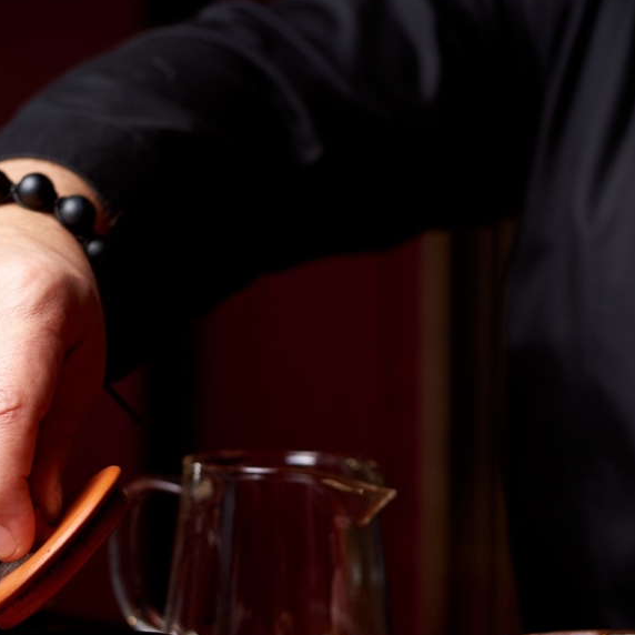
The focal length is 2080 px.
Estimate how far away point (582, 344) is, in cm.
106.4
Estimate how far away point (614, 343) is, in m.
1.050
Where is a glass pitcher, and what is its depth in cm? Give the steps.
Pixel: (264, 554)
Opposite edges: (112, 560), (380, 547)
Span in pixels = sqrt((380 - 112)^2 + (560 - 547)^2) = 268 px
Physical span: about 10.6 cm
Depth = focal length * physical span / span in pixels = 2080 * 10.6 / 268 = 82.3 cm
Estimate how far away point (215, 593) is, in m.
0.828
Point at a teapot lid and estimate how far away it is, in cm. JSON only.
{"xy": [54, 554], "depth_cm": 68.8}
